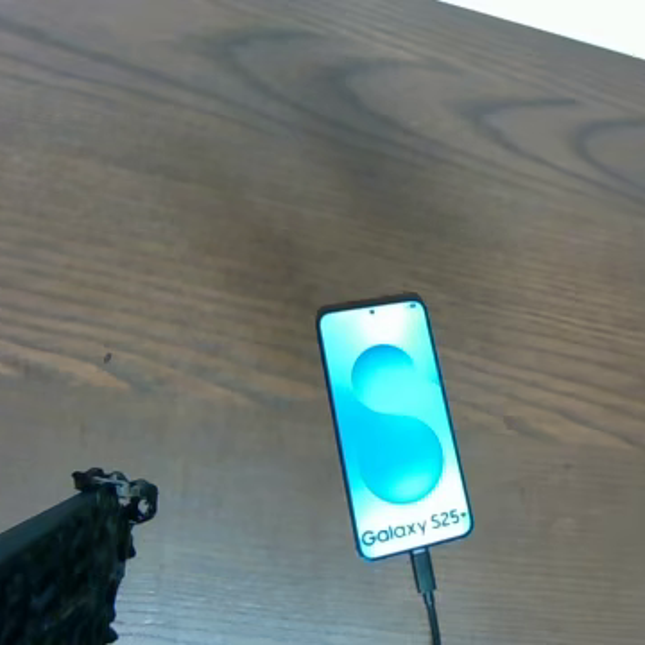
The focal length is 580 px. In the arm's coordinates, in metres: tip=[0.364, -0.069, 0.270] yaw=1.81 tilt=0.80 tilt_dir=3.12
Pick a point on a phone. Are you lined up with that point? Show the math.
Phone: at (409, 504)
Where the gripper would land if lowered straight down: (284, 512)
Offset right in the image ≈ 0.075 m
Offset up in the image ≈ 0.005 m
Image right, in the arm's axes = (cos(yaw), sin(yaw)) = (cos(1.81), sin(1.81)) = (-0.237, 0.972)
Image up, in the arm's axes = (-sin(yaw), cos(yaw)) = (-0.972, -0.237)
Move = offset right × image right + offset up × image up = 0.075 × (-0.237, 0.972) + 0.005 × (-0.972, -0.237) = (-0.023, 0.072) m
New position = tip + move = (0.364, -0.069) + (-0.023, 0.072) = (0.341, 0.003) m
Distance to move = √((-0.023)² + 0.072²) = 0.076 m
Lined up (within 0.02 m)? 0.076 ≥ 0.02, so no
